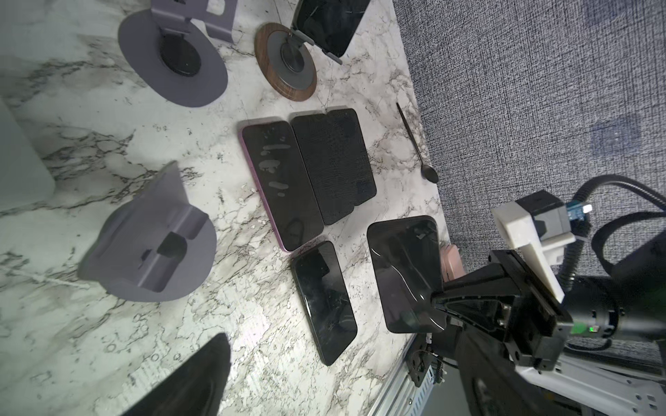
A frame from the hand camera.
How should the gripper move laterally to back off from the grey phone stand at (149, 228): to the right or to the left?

right

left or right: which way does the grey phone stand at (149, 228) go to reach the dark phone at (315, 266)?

right

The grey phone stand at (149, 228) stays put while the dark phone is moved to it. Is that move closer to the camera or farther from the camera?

closer

